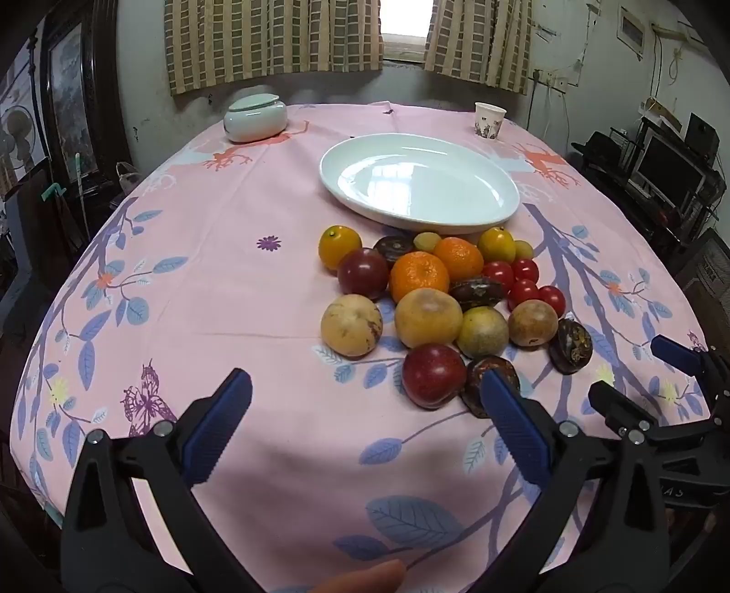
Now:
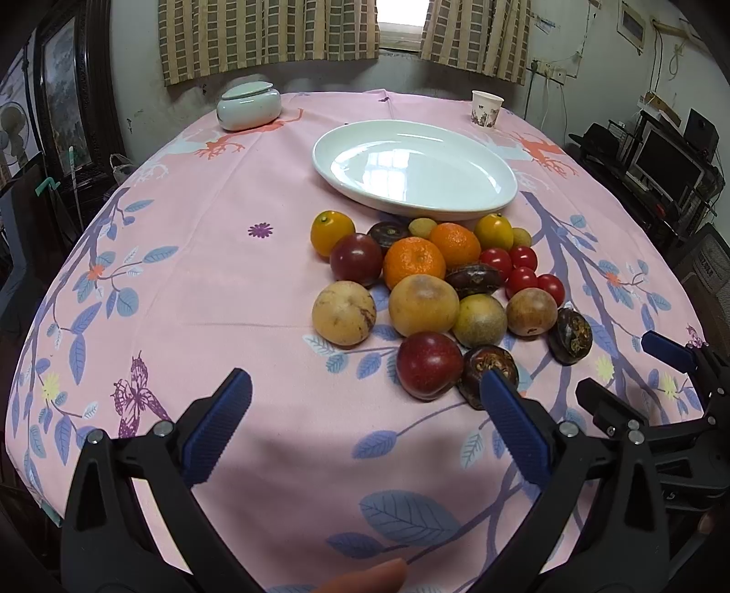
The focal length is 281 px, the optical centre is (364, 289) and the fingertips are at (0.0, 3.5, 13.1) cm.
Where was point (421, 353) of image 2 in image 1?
[426, 364]
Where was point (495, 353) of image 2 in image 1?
[497, 363]
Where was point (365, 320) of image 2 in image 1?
[372, 332]
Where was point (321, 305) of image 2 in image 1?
[330, 318]
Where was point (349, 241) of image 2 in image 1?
[356, 256]
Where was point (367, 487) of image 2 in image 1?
[373, 491]
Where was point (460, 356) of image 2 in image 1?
[463, 367]
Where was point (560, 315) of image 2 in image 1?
[561, 326]
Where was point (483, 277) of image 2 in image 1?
[486, 290]
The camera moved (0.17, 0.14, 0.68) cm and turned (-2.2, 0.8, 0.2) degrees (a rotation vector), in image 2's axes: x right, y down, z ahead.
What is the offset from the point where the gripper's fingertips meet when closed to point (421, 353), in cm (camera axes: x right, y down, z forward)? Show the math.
Same point in image 1: (426, 364)
Lens distortion: small
With the camera's turn undone = (426, 364) rotated by (2.2, -0.8, -0.2) degrees = (422, 352)
Disparity in x = 422 - 421 = 1 px, too small to triangulate
Estimated depth ≈ 14.4 cm
Right of the camera = (x - centre x) × depth / focal length = (421 - 364) × 14.4 / 281 = 2.9 cm
Down from the camera = (y - centre y) × depth / focal length = (353 - 289) × 14.4 / 281 = 3.3 cm
Offset = (right, down, depth) - fingertips = (2.9, 3.3, 14.4) - (0.0, 3.5, 13.1) = (2.9, -0.2, 1.3) cm
Between the fingers? maybe
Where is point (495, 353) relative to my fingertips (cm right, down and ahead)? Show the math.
Same point in image 1: (497, 363)
Lens distortion: too large to triangulate
Estimated depth ≈ 16.2 cm
Right of the camera ≈ 8.3 cm
Down from the camera ≈ 4.1 cm
Offset = (right, down, depth) - fingertips = (8.3, 4.1, 16.2) - (0.0, 3.5, 13.1) = (8.3, 0.6, 3.1) cm
Between the fingers? no
